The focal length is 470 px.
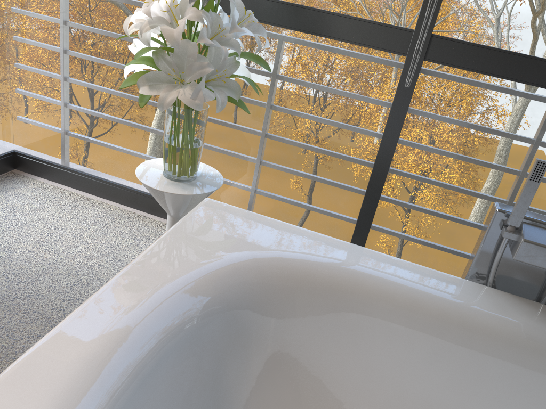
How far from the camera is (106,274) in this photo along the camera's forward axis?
1.86 m

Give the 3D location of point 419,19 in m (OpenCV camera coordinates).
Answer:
(0.51, -0.63, 1.64)

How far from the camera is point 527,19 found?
9.82 feet

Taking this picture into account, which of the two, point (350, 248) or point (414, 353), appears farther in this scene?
point (350, 248)

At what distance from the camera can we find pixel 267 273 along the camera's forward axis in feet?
4.03

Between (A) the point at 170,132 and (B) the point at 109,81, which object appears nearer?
(A) the point at 170,132

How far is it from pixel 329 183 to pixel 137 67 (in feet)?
12.2

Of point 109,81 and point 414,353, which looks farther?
point 109,81

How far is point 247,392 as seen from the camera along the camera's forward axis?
1.19m

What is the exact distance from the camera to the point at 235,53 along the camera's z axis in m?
1.49

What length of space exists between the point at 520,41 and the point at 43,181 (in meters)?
2.99

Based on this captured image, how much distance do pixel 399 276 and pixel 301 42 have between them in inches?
170

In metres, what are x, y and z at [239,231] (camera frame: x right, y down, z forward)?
(-0.10, 0.09, 1.34)

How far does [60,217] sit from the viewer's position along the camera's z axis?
217cm

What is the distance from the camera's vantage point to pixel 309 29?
179 cm

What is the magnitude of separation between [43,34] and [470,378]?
4121 cm

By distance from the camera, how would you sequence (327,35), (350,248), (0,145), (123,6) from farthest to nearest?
(123,6) → (0,145) → (327,35) → (350,248)

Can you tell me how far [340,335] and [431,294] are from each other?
0.26 m

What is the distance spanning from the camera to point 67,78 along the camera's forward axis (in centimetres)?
637

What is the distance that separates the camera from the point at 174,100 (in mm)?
1346

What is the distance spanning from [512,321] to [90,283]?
143 cm

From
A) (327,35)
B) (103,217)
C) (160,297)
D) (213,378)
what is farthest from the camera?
(103,217)

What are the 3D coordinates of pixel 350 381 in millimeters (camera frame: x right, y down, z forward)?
(205, 483, 1257)
